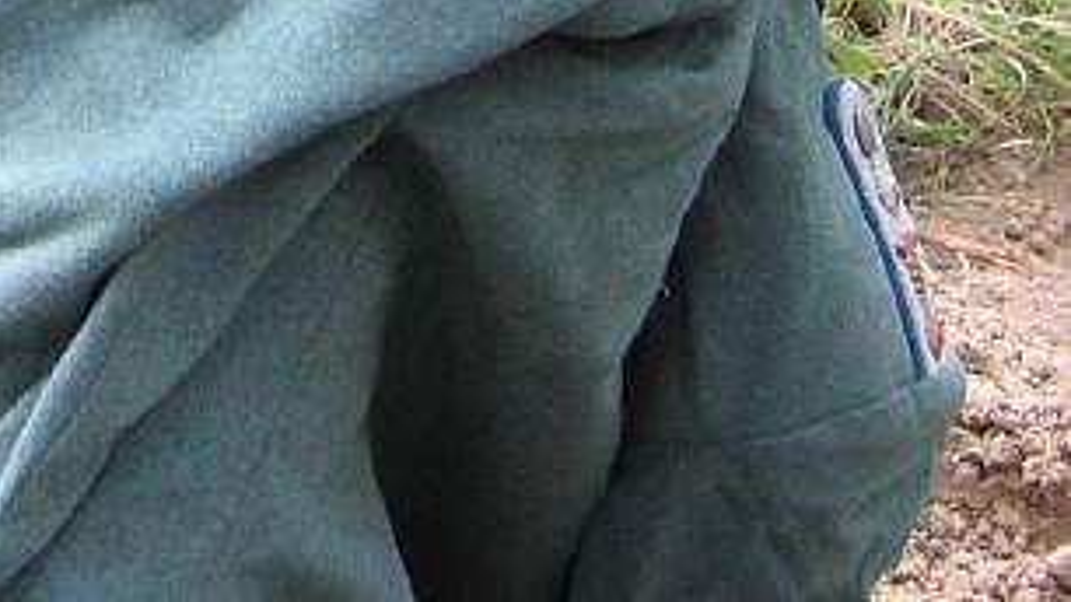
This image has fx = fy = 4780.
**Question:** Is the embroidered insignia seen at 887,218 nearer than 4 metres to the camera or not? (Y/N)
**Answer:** Y

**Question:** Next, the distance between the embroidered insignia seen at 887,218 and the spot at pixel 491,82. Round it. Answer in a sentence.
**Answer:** The straight-line distance between the embroidered insignia seen at 887,218 and the spot at pixel 491,82 is 0.2 metres.

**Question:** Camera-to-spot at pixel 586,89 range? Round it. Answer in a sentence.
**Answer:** The camera depth at the spot at pixel 586,89 is 1.3 metres.

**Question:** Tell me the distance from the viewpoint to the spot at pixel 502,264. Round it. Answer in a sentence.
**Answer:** The distance from the camera to the spot at pixel 502,264 is 1.4 metres.

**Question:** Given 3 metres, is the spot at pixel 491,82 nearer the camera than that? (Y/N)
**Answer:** Y

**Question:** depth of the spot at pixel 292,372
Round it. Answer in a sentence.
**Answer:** The distance from the camera to the spot at pixel 292,372 is 1.4 metres.

